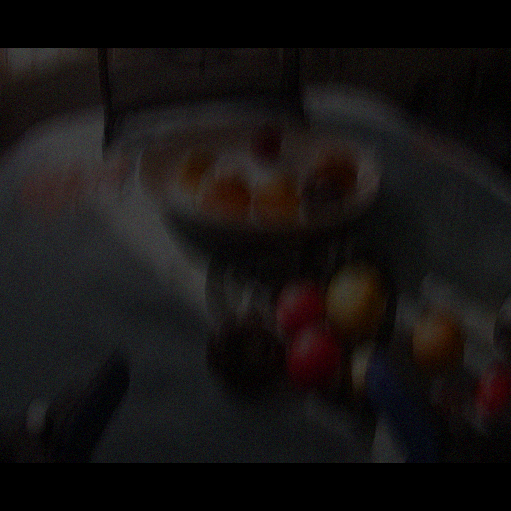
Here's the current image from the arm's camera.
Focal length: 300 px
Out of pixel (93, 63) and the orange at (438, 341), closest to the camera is the orange at (438, 341).
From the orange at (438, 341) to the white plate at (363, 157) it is 9.6 in.
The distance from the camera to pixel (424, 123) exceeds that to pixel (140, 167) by 28.2 in.
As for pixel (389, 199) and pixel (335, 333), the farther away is pixel (389, 199).
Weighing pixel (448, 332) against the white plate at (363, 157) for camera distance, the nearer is pixel (448, 332).
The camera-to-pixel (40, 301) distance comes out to 7.1 in.
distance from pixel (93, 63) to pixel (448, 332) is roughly 47.2 in
